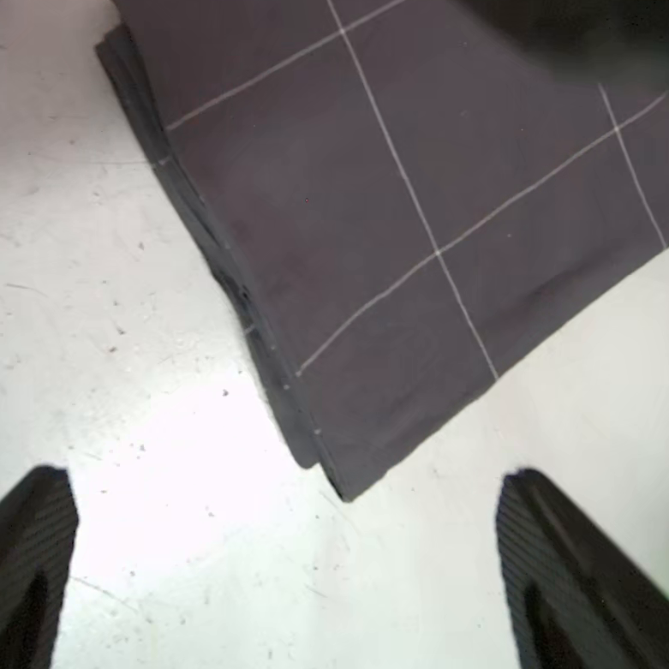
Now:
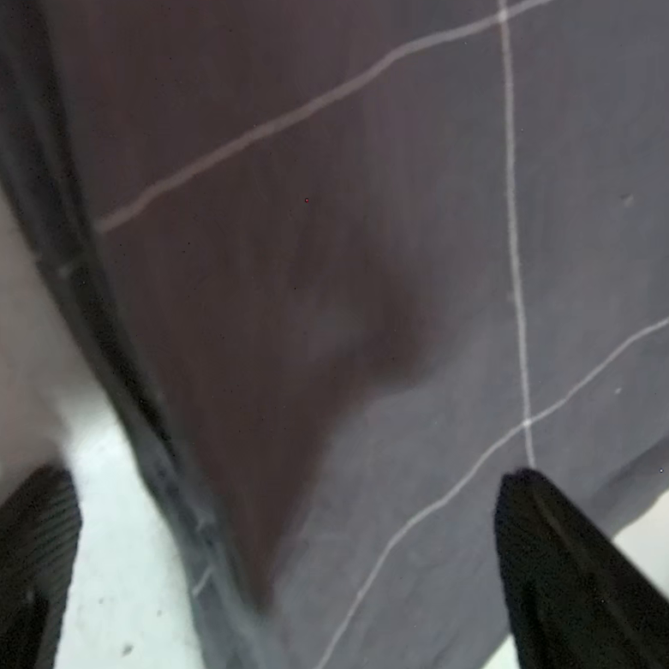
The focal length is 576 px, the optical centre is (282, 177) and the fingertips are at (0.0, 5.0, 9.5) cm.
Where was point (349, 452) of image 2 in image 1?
[310, 253]
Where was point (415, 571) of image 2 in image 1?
[381, 341]
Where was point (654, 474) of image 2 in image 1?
[562, 295]
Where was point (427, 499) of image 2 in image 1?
[375, 291]
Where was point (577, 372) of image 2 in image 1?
[468, 221]
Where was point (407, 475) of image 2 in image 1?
[356, 273]
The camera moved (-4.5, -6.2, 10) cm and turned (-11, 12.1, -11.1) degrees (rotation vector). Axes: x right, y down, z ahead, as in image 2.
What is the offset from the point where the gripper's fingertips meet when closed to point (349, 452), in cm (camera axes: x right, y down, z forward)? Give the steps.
Match in image 1: (310, 253)
Lens distortion: small
Without the rotation = (310, 253) rotated by (11, -12.1, 11.1) degrees = (184, 135)
Parallax in y = 135 − 452 = -317 px
Pixels from centre = 135 − 177 = -42 px
Depth = (focal length × move down − pixels from centre × move ahead) ÷ parallax = (576 × (-6.2) − (-42) × 10) ÷ (-317) = (-3571.2 − (-420)) ÷ (-317) = -3151.2 ÷ (-317) = 9.9 cm
Right of the camera ≈ 1.2 cm
Down from the camera ≈ 4.5 cm
From the fingertips = (right, down, depth) − fingertips = (1.2, 4.5, 9.9) − (0.0, 5.0, 9.5) = (1.2, -0.5, 0.4) cm
Between the fingers? maybe
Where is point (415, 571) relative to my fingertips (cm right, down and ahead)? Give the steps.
Match in image 1: (381, 341)
Lens distortion: small
Without the rotation = (381, 341) rotated by (11, -12.1, 11.1) degrees = (236, 229)
Parallax in y = 229 − 571 = -342 px
Pixels from centre = 229 − 177 = 52 px
Depth = (focal length × move down − pixels from centre × move ahead) ÷ parallax = (576 × (-6.2) − 52 × 10) ÷ (-342) = (-3571.2 − 520) ÷ (-342) = -4091.2 ÷ (-342) = 12.0 cm
Right of the camera ≈ 2.8 cm
Down from the camera ≈ 7.7 cm
From the fingertips = (right, down, depth) − fingertips = (2.8, 7.7, 12.0) − (0.0, 5.0, 9.5) = (2.8, 2.7, 2.5) cm
Between the fingers? no
